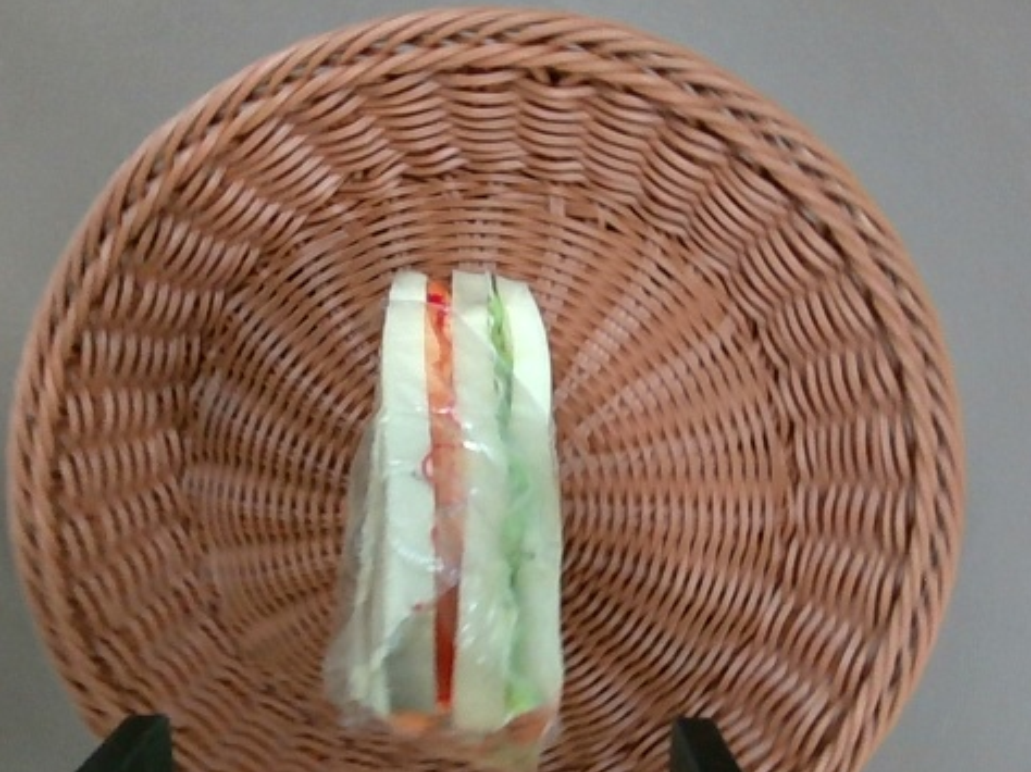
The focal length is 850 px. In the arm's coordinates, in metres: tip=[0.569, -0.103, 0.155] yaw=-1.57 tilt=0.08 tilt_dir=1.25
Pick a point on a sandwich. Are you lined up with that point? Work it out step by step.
Sandwich: pixel (453, 538)
Spot straight below the gripper: (447, 667)
Gap right in the picture ≈ 0.000 m
Gap up in the picture ≈ 0.027 m
Picture right, in the arm's axes = (cos(yaw), sin(yaw)) = (cos(-1.57), sin(-1.57)) = (0.001, -1.000)
Picture up, in the arm's axes = (-sin(yaw), cos(yaw)) = (1.000, 0.001)
Move = gap right × picture right + gap up × picture up = 0.000 × (0.001, -1.000) + 0.027 × (1.000, 0.001) = (0.027, 0.000) m
Goal = tip + move = (0.569, -0.103) + (0.027, 0.000) = (0.596, -0.103) m
Distance to move = √(0.027² + 0.000²) = 0.027 m
Lined up (within 0.02 m)? 0.027 ≥ 0.02, so no
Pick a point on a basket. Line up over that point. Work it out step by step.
Basket: pixel (768, 362)
Spot straight below the gripper: (447, 667)
Gap right in the picture ≈ 0.099 m
Gap up in the picture ≈ 0.065 m
Picture right, in the arm's axes = (cos(yaw), sin(yaw)) = (cos(-1.57), sin(-1.57)) = (0.001, -1.000)
Picture up, in the arm's axes = (-sin(yaw), cos(yaw)) = (1.000, 0.001)
Move = gap right × picture right + gap up × picture up = 0.099 × (0.001, -1.000) + 0.065 × (1.000, 0.001) = (0.065, -0.099) m
Goal = tip + move = (0.569, -0.103) + (0.065, -0.099) = (0.634, -0.202) m
Distance to move = √(0.065² + (-0.099)²) = 0.118 m
Already lined up (within 0.02 m)? 0.118 ≥ 0.02, so no
